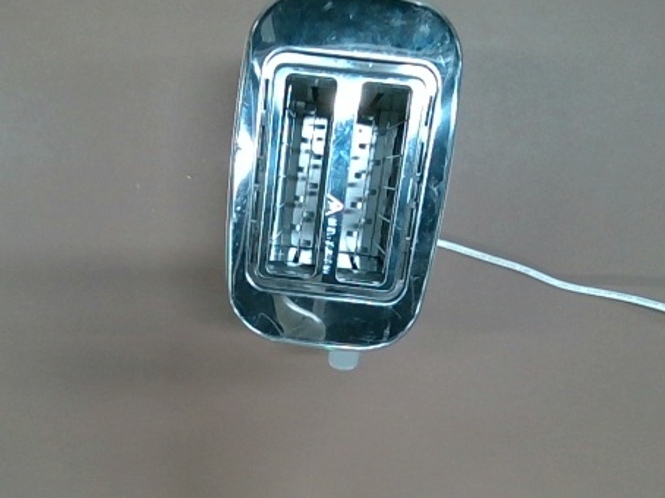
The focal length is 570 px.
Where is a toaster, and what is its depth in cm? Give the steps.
Location: (343, 170)
Edge pixels: (231, 157), (446, 182)
Size in the image = √((446 - 231)² + (182 - 157)²) = 216 px
Real size ≈ 15.4 cm
Depth = focal length × real size / size in the image = 570 × 15.4 / 216 = 40.6 cm
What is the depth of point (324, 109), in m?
0.431
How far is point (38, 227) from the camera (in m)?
0.605
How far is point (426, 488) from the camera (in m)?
0.658
